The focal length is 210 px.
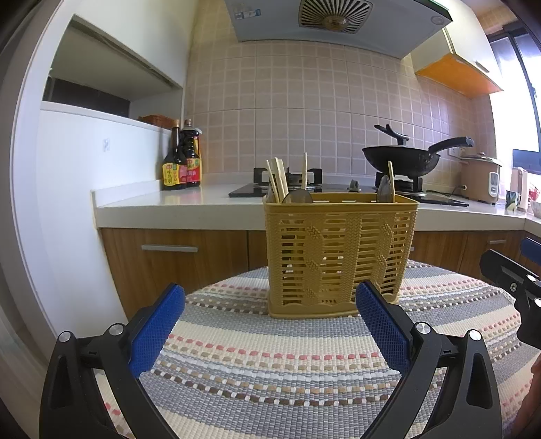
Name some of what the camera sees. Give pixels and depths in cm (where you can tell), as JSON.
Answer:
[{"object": "range hood", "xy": [333, 19]}, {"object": "white kitchen counter", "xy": [166, 201]}, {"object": "striped woven mat", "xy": [271, 360], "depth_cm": 18.3}, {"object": "tan slotted utensil basket", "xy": [340, 255], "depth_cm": 22.2}]

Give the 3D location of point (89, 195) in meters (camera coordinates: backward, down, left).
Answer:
(-0.384, -0.065, 0.447)

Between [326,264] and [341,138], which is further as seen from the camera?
[341,138]

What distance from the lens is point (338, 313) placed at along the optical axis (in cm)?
24.2

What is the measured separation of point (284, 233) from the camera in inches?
8.63

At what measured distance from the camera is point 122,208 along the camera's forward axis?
39.7cm

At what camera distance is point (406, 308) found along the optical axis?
0.764 feet

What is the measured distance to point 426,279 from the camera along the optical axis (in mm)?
291

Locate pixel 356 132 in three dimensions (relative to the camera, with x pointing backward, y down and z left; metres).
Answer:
(-0.897, -0.417, -0.405)

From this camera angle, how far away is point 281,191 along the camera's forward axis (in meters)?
0.26

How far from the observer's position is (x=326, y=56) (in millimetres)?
809

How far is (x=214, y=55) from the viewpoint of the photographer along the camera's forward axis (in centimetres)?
82.2

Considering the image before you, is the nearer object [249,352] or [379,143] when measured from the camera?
[249,352]

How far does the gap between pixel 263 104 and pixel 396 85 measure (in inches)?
28.35

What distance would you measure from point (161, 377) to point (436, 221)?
22.17 inches

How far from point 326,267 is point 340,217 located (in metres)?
0.06

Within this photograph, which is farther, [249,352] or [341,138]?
[341,138]

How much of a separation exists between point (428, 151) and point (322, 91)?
587mm
